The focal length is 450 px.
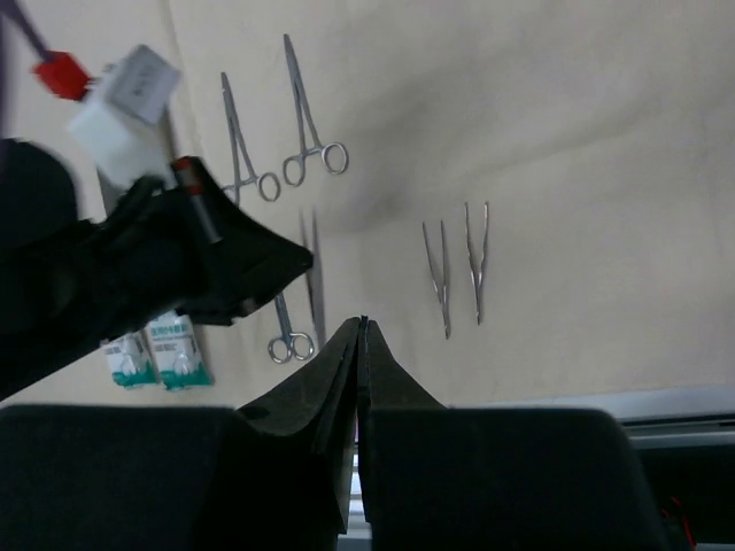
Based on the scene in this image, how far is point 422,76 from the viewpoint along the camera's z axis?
1.241 feet

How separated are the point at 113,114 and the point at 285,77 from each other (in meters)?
0.236

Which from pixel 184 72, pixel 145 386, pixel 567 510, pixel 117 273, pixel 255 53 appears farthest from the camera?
pixel 145 386

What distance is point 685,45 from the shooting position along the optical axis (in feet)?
1.012

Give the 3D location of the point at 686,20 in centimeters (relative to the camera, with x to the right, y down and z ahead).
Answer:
(21.3, -17.4, 30.7)

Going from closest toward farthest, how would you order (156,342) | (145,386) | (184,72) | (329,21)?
(329,21) < (184,72) < (156,342) < (145,386)

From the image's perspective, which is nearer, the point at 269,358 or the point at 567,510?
the point at 567,510

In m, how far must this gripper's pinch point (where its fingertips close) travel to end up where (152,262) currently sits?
0.142

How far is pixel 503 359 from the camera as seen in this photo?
38.0cm

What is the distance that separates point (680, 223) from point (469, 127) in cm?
17.2

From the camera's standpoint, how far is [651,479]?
1.108 feet

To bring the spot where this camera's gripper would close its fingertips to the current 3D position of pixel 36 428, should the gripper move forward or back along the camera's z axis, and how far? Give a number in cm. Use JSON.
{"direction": "back", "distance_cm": 11.6}

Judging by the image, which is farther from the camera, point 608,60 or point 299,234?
point 299,234

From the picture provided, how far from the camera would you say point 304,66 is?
41.8 cm

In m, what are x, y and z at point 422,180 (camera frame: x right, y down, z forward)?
(0.039, -0.080, 0.388)

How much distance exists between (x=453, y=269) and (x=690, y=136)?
0.195 meters

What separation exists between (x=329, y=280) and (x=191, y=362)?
188 millimetres

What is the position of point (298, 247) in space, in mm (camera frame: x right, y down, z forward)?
(-58, -19, 333)

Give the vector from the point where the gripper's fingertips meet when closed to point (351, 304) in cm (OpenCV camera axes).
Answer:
(-1.8, 1.1, 27.8)

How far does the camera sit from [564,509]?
0.029m

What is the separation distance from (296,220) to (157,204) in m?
0.200

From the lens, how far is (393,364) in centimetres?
10.4

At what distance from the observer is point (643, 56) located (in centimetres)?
31.8

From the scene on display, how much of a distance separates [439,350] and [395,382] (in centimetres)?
31.6

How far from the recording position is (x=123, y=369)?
528 millimetres

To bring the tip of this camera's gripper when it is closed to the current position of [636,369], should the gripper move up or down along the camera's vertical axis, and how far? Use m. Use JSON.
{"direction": "down", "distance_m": 0.055}
